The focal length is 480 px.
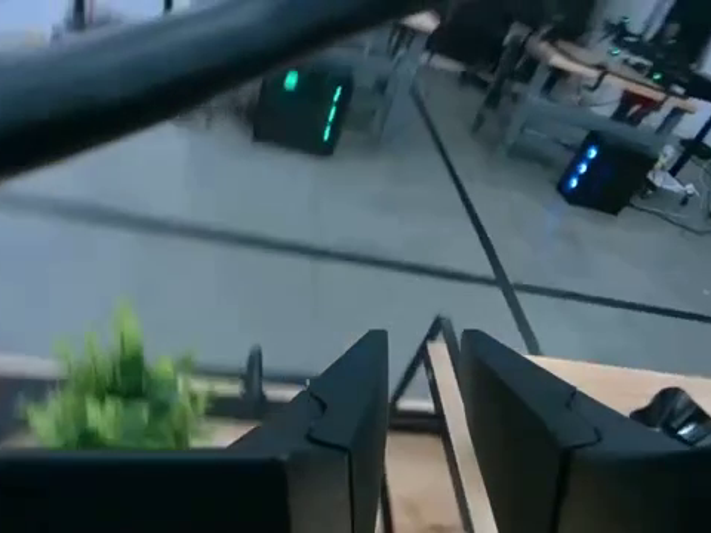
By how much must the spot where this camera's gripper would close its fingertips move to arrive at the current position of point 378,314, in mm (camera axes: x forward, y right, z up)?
(1925, 84, -184)

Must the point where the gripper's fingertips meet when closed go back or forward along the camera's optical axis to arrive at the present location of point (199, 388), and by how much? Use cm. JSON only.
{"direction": "forward", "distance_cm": 27.1}

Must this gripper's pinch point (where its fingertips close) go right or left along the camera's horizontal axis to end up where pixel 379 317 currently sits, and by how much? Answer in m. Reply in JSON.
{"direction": "right", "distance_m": 0.089}

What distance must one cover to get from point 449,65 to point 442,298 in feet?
11.254

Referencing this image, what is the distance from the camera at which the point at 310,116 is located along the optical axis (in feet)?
9.540

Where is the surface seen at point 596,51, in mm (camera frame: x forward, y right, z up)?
(3358, 1741, 1559)

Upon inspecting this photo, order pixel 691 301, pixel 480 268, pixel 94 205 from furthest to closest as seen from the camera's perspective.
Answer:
pixel 691 301 → pixel 480 268 → pixel 94 205

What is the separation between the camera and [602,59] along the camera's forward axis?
3.249m

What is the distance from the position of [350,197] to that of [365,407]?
269.9 centimetres

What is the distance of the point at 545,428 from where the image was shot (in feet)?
0.204

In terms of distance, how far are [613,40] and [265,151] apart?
2672 mm

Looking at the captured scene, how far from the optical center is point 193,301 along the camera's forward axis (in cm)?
184.7

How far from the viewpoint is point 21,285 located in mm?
1729

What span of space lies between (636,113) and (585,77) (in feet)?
2.064

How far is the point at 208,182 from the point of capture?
8.187 feet

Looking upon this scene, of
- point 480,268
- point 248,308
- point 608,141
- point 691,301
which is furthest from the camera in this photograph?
point 608,141

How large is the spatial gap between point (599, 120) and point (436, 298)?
88.17 inches

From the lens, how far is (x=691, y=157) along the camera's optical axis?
4.608 m

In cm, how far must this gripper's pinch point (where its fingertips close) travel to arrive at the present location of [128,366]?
30.1

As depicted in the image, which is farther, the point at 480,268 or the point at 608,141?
the point at 608,141

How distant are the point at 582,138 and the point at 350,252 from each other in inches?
98.95

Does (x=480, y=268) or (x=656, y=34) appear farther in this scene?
(x=656, y=34)

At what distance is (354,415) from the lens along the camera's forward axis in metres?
0.067

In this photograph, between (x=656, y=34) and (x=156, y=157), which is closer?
(x=156, y=157)

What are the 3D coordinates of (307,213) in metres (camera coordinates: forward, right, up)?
(2.500, -0.244, 0.270)

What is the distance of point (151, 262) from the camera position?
1.960 metres

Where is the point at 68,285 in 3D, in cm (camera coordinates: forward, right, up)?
(177.6, -102.8, -6.7)
